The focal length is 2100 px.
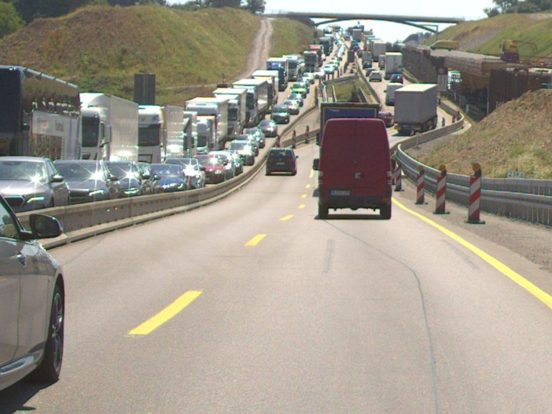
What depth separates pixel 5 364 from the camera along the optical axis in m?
10.9

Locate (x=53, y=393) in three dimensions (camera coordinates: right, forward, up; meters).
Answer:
(-1.31, 12.52, -1.09)

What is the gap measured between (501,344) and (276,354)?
1.88m

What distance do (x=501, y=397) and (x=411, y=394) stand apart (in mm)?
542

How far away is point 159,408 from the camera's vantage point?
1212cm

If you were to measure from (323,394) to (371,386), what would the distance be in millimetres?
736

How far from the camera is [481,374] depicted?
549 inches

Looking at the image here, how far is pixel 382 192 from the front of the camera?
5458 centimetres

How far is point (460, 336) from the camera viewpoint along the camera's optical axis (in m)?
17.0

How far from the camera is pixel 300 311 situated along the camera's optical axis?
19.3 metres

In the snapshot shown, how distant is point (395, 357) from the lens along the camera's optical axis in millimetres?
15195

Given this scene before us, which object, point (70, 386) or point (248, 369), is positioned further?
point (248, 369)

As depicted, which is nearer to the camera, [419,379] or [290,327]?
[419,379]

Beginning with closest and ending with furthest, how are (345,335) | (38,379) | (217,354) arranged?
(38,379), (217,354), (345,335)

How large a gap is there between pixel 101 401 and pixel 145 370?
5.69 ft

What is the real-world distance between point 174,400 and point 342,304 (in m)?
7.78

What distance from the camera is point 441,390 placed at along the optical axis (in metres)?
13.1

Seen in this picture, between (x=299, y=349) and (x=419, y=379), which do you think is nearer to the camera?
(x=419, y=379)

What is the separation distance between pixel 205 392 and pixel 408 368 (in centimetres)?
201

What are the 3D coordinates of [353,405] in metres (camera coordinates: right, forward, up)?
(0.45, 12.27, -1.15)

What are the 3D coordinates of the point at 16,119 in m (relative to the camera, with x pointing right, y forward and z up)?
(-6.85, 56.10, 2.31)

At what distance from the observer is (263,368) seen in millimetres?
14310

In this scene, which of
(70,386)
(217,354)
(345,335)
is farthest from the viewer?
(345,335)
